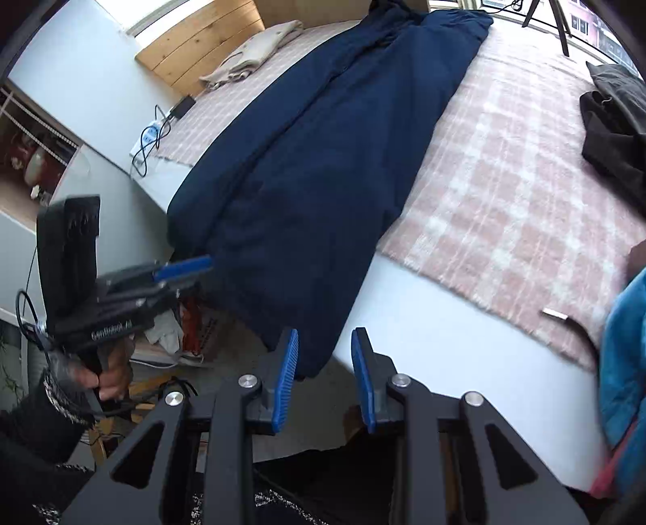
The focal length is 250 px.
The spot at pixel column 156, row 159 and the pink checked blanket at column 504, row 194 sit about 67.0 centimeters from each other.
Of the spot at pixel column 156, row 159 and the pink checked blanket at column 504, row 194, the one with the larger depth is the spot at pixel column 156, row 159.
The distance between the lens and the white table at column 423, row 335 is 14.0 centimeters.
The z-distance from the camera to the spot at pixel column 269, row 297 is 17.5 centimeters.
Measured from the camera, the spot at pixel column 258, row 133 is 25.6 centimeters away.
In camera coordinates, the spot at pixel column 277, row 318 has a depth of 17.1 centimeters.
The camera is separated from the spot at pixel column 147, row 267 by 19.0 centimeters.
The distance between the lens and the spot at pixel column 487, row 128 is 17.1 centimeters.
